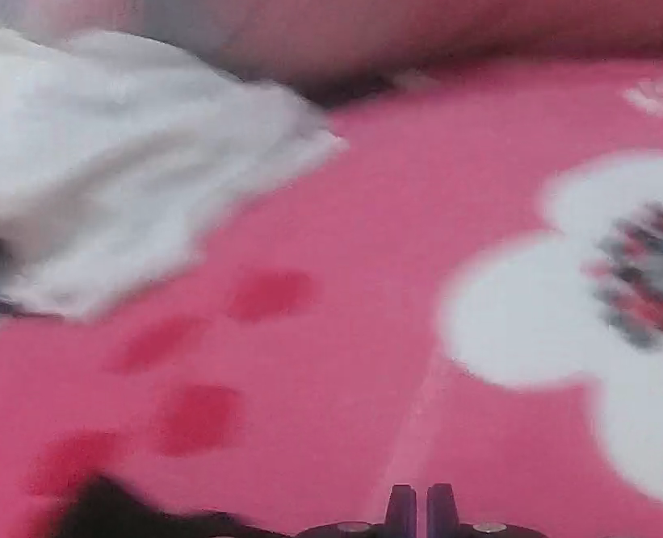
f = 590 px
distance camera the surface at column 367, row 143
[metres] Number only.
0.443

What distance separates the surface at column 153, row 43 from the surface at column 384, row 324? [metres] Number only.
0.402

Compared with the surface at column 77, row 347, is the surface at column 316, row 315 closer to the camera?
yes

Depth reading at the surface at column 503, row 92? [metres] Number only.
0.444

How far away does the surface at column 384, row 324 sit from the point where this was shot? [metres] Number only.
0.267

How far apart are the surface at column 503, row 92 and the surface at column 77, row 347 in real space, point to point? [metres] Number only.
0.354

Is the surface at column 465, row 234 in excess of 0.4 metres from the lens?
no

